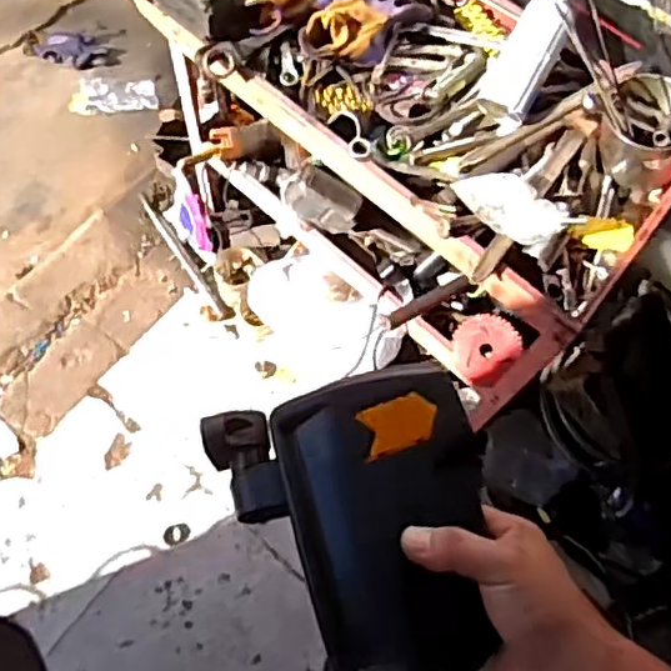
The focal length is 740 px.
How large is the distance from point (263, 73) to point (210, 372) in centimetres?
73.4

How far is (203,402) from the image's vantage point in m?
1.52

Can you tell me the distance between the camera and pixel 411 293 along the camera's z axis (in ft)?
3.69

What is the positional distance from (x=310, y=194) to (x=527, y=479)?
0.69m

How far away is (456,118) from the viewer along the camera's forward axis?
2.991ft

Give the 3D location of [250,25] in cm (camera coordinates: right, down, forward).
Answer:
(-11.0, -39.7, 89.0)

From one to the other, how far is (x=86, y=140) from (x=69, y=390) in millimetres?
613

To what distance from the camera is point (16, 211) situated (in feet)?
5.60

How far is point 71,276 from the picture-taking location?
1.59 metres

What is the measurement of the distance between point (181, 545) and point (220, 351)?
345mm

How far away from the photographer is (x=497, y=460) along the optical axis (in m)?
1.43

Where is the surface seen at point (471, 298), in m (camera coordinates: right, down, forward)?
(0.212, -0.067, 1.164)

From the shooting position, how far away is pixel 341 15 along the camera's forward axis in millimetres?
880

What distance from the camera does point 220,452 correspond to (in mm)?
555

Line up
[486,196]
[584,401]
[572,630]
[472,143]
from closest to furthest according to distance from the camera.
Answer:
[572,630] → [486,196] → [472,143] → [584,401]

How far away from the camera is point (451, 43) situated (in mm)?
976

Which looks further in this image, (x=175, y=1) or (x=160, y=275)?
(x=160, y=275)

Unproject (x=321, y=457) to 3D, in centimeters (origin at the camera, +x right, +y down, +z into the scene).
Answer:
(-0.8, 7.7, 54.9)

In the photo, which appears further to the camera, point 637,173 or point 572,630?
point 637,173

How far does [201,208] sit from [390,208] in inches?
27.40

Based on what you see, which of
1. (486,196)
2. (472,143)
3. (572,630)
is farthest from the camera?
(472,143)

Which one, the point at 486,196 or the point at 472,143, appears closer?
the point at 486,196

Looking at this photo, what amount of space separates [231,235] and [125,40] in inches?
30.31
